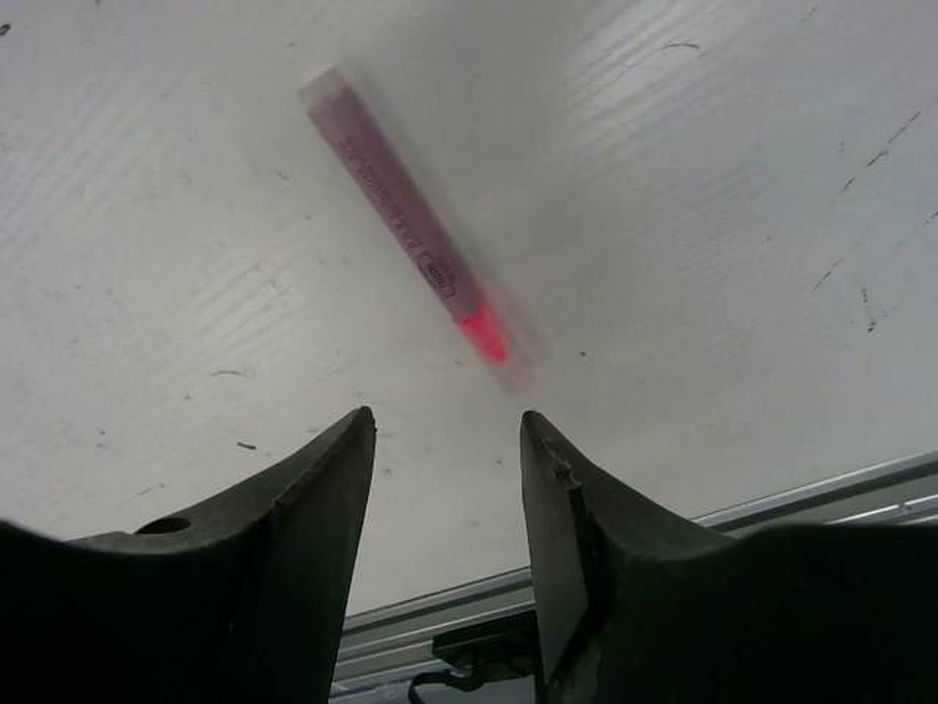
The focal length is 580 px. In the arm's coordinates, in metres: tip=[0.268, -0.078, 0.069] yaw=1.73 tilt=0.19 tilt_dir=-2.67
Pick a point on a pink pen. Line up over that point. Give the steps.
Pink pen: at (340, 116)
Going straight down, the gripper lands at: (462, 296)
Gap right in the picture ≈ -0.033 m
Gap up in the picture ≈ 0.059 m
Picture right, in the arm's axes = (cos(yaw), sin(yaw)) = (cos(1.73), sin(1.73)) = (-0.159, 0.987)
Picture up, in the arm's axes = (-sin(yaw), cos(yaw)) = (-0.987, -0.159)
Move = gap right · picture right + gap up · picture up = -0.033 · (-0.159, 0.987) + 0.059 · (-0.987, -0.159) = (-0.053, -0.042) m
Goal = tip + move = (0.268, -0.078) + (-0.053, -0.042) = (0.215, -0.120) m
Distance to move = √((-0.053)² + (-0.042)²) = 0.068 m
Lined up before moving (within 0.02 m)? 0.068 ≥ 0.02, so no
